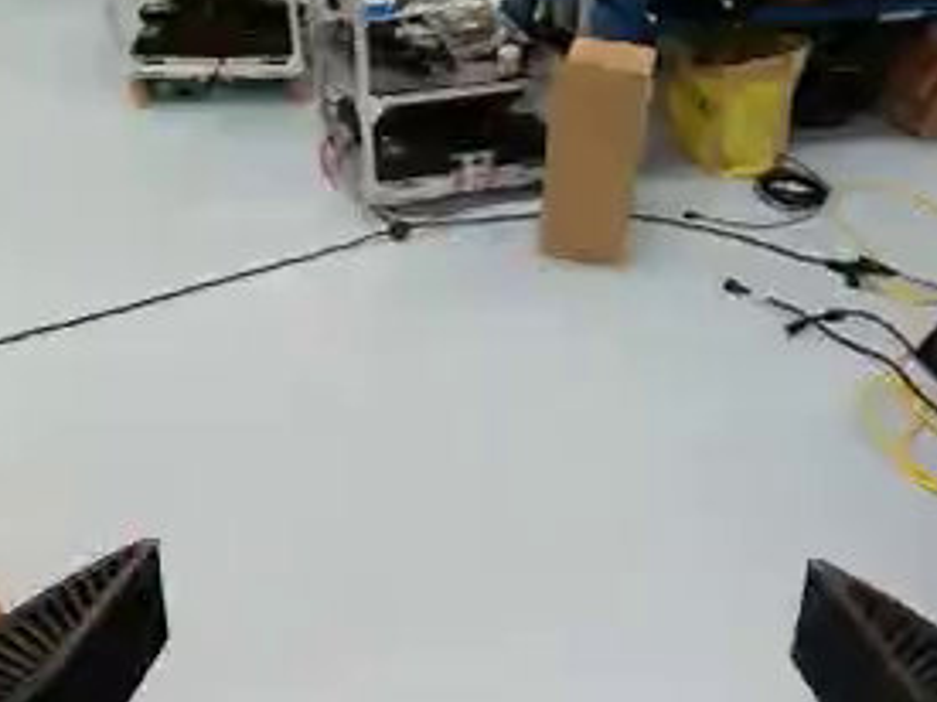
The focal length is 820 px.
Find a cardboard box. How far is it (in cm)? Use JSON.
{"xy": [601, 83], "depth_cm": 170.3}
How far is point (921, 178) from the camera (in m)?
2.37
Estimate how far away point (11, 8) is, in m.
3.39
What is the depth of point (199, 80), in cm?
277.1
